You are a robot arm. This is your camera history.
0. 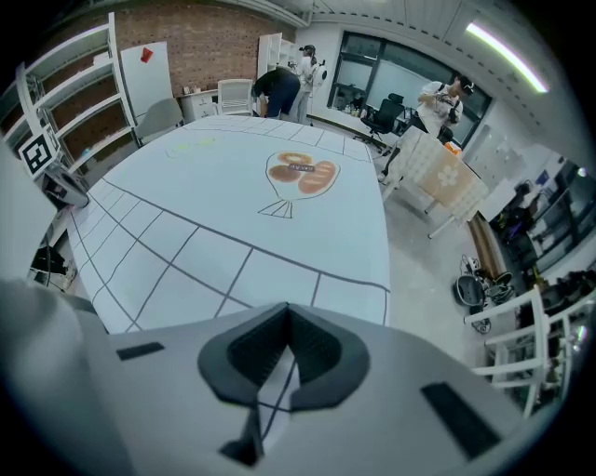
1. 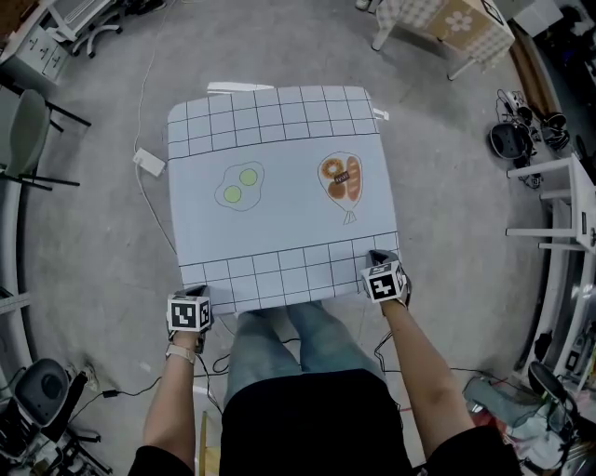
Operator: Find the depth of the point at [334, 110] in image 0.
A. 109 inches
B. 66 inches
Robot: A
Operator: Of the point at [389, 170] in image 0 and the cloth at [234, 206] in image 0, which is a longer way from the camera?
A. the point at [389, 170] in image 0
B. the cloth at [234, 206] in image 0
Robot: A
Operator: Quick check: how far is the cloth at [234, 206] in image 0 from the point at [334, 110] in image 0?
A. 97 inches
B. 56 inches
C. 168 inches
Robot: C
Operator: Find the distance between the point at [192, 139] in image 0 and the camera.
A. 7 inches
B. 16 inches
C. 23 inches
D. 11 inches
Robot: D
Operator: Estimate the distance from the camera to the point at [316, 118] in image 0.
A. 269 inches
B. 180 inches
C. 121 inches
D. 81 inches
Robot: C
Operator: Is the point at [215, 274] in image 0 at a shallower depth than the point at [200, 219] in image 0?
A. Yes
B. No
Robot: A
